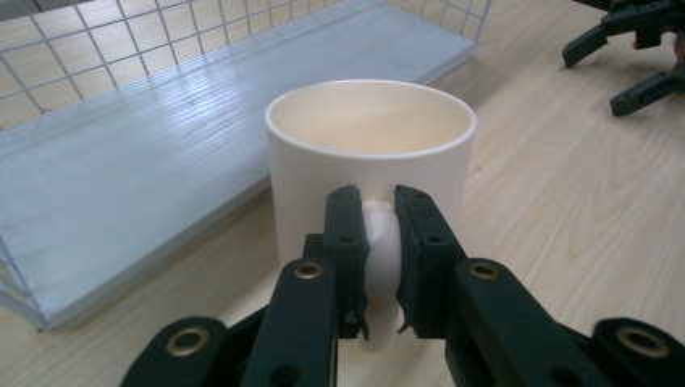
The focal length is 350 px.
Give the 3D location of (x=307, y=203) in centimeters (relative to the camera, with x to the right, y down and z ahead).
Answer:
(-1.3, 0.4, 13.1)

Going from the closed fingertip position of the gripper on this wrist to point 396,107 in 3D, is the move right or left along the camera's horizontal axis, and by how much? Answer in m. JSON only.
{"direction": "right", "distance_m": 0.020}

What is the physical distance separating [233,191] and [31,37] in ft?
1.001

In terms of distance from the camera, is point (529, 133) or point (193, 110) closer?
point (193, 110)

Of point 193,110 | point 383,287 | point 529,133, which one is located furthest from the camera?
point 529,133

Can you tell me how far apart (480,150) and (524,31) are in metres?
0.243

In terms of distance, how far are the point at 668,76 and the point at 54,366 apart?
45.0 centimetres

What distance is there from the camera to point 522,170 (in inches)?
10.23

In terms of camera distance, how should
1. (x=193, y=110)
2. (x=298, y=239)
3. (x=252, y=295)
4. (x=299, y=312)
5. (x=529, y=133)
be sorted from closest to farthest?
(x=299, y=312) → (x=298, y=239) → (x=252, y=295) → (x=193, y=110) → (x=529, y=133)

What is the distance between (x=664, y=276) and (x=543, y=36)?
314 millimetres

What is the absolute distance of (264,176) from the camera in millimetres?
219

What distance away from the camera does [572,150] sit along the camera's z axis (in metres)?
0.278

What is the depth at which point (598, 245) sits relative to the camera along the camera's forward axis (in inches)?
8.65

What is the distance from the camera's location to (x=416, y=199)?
0.096 meters

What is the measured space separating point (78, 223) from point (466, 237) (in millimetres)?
222

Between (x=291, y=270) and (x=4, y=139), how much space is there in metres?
0.263

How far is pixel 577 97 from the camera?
32.9cm

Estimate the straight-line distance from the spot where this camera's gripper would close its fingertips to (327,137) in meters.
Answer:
0.097

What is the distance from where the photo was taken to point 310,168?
11.4 cm

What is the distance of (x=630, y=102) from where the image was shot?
29.4 cm

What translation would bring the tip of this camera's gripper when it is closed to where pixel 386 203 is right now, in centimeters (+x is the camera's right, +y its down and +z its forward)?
(0.4, -0.4, -0.2)

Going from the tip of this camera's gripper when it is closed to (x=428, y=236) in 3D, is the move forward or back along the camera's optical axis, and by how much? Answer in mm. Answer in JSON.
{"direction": "back", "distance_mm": 35}

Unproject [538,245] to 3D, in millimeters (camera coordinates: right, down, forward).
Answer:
(122, 32, 217)

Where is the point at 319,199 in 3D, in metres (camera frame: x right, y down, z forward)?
(-0.008, 0.002, 0.124)

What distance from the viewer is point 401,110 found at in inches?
7.62

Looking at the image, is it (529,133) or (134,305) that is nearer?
(134,305)

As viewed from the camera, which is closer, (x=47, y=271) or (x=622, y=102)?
(x=47, y=271)
